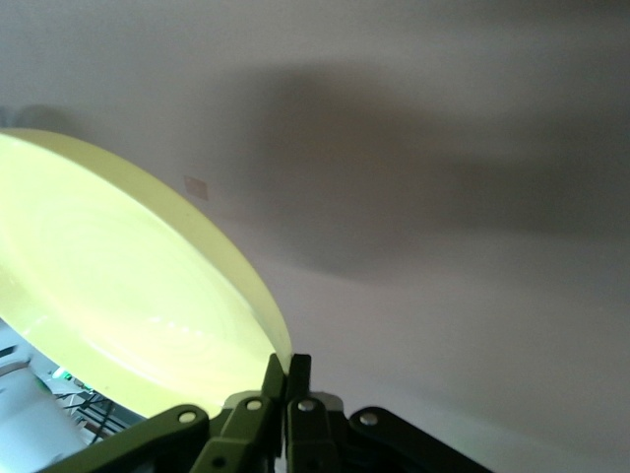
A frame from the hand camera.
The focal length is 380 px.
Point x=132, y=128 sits 38 cm from the camera.
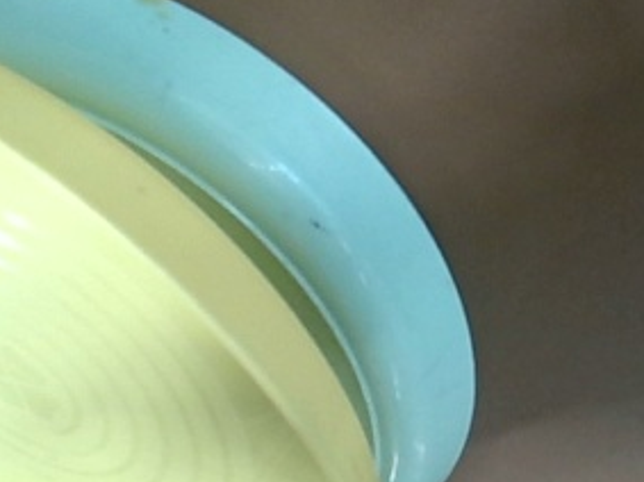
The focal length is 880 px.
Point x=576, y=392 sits 19 cm from the camera.
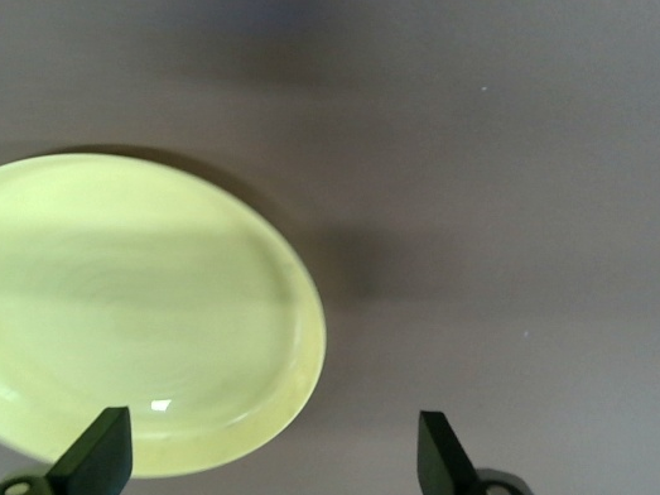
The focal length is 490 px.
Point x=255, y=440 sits 26 cm from the camera.
